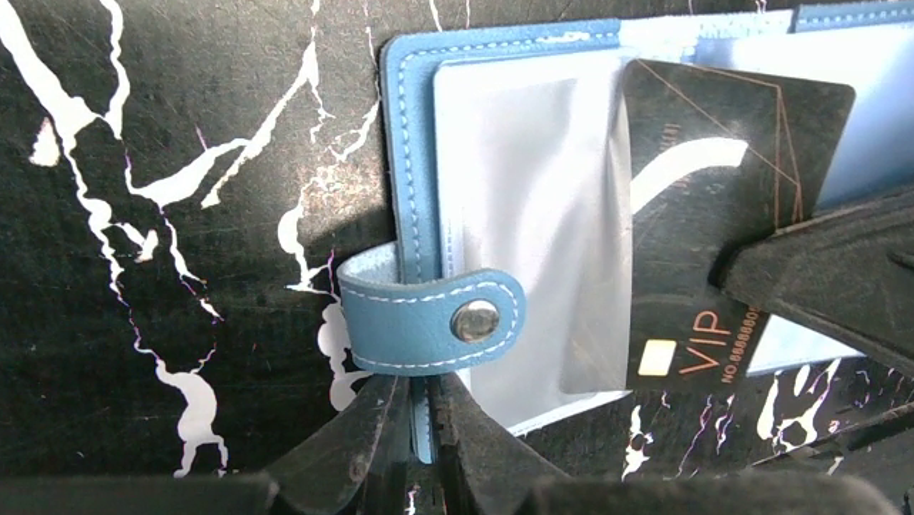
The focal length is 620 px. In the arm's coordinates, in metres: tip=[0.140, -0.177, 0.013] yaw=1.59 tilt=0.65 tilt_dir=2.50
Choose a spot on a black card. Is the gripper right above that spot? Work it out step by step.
Black card: pixel (736, 131)
Going straight down, the gripper lands at: (411, 367)
Gap right in the image ≈ 0.074 m
Gap up in the image ≈ 0.055 m
Image right, in the arm's axes = (cos(yaw), sin(yaw)) = (cos(1.59), sin(1.59)) = (-0.019, 1.000)
Image up, in the arm's axes = (-sin(yaw), cos(yaw)) = (-1.000, -0.019)
Move = gap right × image right + gap up × image up = 0.074 × (-0.019, 1.000) + 0.055 × (-1.000, -0.019) = (-0.056, 0.073) m
Goal = tip + move = (0.140, -0.177) + (-0.056, 0.073) = (0.084, -0.104) m
Length of the move = √((-0.056)² + 0.073²) = 0.092 m
Lined up (within 0.02 m)? 0.092 ≥ 0.02, so no
